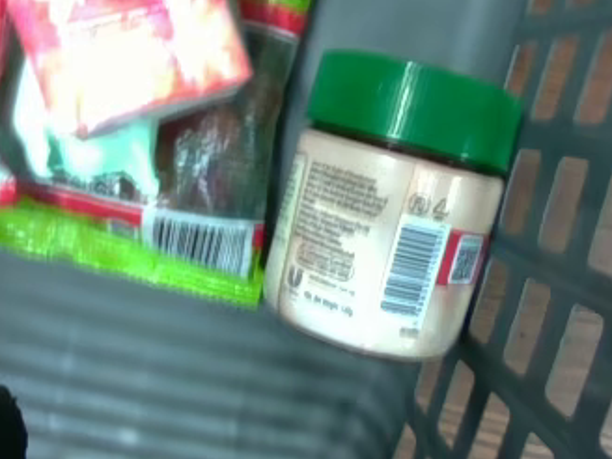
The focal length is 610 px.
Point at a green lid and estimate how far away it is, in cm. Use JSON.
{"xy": [394, 99], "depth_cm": 16.3}
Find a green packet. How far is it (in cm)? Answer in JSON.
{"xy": [41, 232], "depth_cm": 20.2}
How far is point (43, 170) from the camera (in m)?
0.19
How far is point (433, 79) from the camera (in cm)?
16.2
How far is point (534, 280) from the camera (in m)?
0.17
